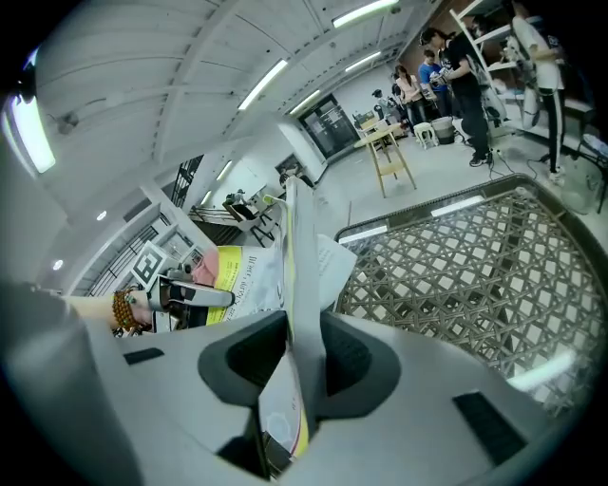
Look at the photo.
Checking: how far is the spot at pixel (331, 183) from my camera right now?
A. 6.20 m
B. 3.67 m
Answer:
B
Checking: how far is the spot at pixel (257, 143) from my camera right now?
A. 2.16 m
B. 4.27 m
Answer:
B
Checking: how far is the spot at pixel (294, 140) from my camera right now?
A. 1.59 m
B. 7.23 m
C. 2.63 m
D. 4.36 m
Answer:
D
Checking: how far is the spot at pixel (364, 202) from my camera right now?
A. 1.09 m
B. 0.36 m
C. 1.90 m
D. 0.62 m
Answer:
C
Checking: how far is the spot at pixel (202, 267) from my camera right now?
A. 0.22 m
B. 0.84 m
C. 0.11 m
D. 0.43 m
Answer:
B
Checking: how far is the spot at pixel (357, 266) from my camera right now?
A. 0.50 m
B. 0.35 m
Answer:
B
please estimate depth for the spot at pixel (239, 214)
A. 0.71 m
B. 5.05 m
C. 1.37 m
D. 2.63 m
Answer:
B
